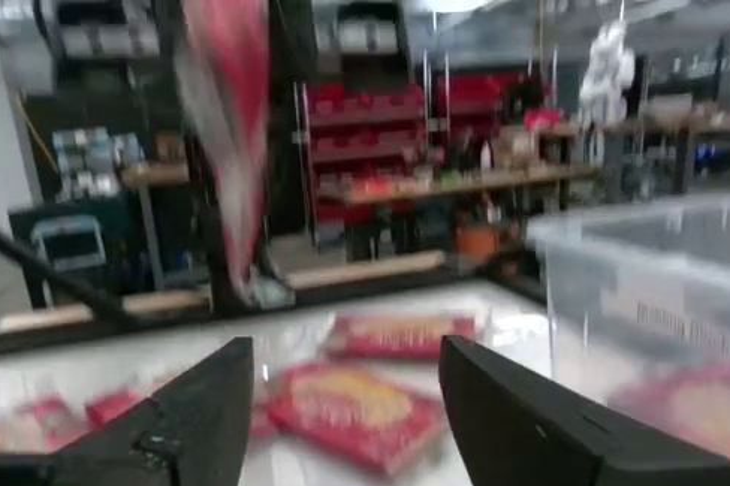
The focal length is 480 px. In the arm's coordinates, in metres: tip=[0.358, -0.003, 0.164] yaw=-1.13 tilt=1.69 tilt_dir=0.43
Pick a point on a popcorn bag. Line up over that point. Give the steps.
Popcorn bag: at (42, 426)
Spot straight below the gripper: below the picture
Gap right in the picture: about -0.234 m
Gap up in the picture: about 0.242 m
Picture right, in the arm's axes = (cos(yaw), sin(yaw)) = (cos(-1.13), sin(-1.13)) = (0.427, -0.904)
Picture up, in the arm's axes = (-sin(yaw), cos(yaw)) = (0.904, 0.427)
Move = gap right * picture right + gap up * picture up = -0.234 * (0.427, -0.904) + 0.242 * (0.904, 0.427) = (0.119, 0.315) m
New position = tip + move = (0.358, -0.003) + (0.119, 0.315) = (0.477, 0.312) m
Distance to move = sqrt(0.119^2 + 0.315^2) = 0.337 m
Lined up before the move (within 0.02 m)? 0.337 >= 0.02, so no
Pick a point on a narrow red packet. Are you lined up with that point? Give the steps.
Narrow red packet: at (377, 423)
Spot straight below the gripper: below the picture
Gap right in the picture: about 0.031 m
Gap up in the picture: about 0.215 m
Picture right, in the arm's axes = (cos(yaw), sin(yaw)) = (cos(-1.13), sin(-1.13)) = (0.427, -0.904)
Picture up, in the arm's axes = (-sin(yaw), cos(yaw)) = (0.904, 0.427)
Move = gap right * picture right + gap up * picture up = 0.031 * (0.427, -0.904) + 0.215 * (0.904, 0.427) = (0.208, 0.064) m
New position = tip + move = (0.358, -0.003) + (0.208, 0.064) = (0.566, 0.061) m
Distance to move = sqrt(0.208^2 + 0.064^2) = 0.218 m
Lined up (within 0.02 m)? 0.218 >= 0.02, so no
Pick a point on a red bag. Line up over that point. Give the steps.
Red bag: at (709, 404)
Spot straight below the gripper: below the picture
Gap right in the picture: about 0.188 m
Gap up in the picture: about 0.117 m
Picture right, in the arm's axes = (cos(yaw), sin(yaw)) = (cos(-1.13), sin(-1.13)) = (0.427, -0.904)
Picture up, in the arm's axes = (-sin(yaw), cos(yaw)) = (0.904, 0.427)
Move = gap right * picture right + gap up * picture up = 0.188 * (0.427, -0.904) + 0.117 * (0.904, 0.427) = (0.186, -0.120) m
New position = tip + move = (0.358, -0.003) + (0.186, -0.120) = (0.544, -0.123) m
Distance to move = sqrt(0.186^2 + (-0.120)^2) = 0.221 m
Lined up before the move (within 0.02 m)? 0.221 >= 0.02, so no
